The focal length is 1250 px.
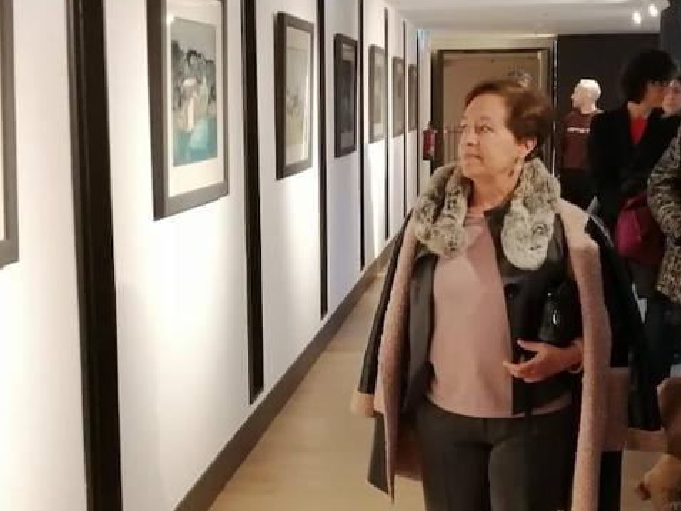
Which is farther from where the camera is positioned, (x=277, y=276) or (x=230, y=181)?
(x=277, y=276)

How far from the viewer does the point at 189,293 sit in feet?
14.1

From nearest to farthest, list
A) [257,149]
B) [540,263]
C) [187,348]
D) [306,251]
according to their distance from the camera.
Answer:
[540,263] → [187,348] → [257,149] → [306,251]

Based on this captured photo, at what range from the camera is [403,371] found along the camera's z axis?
290 cm

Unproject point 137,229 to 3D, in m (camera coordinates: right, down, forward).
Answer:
(-0.60, -0.08, 3.66)

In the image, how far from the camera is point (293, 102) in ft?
19.8

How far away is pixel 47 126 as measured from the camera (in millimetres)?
2921

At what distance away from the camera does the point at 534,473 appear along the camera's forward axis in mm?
2763

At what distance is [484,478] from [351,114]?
18.8ft

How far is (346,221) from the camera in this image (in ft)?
27.8

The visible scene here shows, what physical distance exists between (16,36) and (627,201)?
2784 millimetres

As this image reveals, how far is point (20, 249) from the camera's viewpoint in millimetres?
2776

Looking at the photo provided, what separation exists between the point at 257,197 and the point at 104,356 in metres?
1.96

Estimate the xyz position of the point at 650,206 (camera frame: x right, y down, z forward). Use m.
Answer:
(1.10, -0.17, 4.46)

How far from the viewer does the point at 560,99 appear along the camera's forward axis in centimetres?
1707

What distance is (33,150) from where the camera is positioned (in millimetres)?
2832

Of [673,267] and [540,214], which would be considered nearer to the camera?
[540,214]

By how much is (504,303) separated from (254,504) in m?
2.21

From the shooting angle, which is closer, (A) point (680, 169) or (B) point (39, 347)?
(B) point (39, 347)

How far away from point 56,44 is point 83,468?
1.08 metres

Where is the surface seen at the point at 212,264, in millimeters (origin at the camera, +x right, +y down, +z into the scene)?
(-475, 35, 4610)

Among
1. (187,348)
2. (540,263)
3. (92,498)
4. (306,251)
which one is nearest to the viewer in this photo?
(540,263)

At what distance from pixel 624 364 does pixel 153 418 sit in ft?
5.39
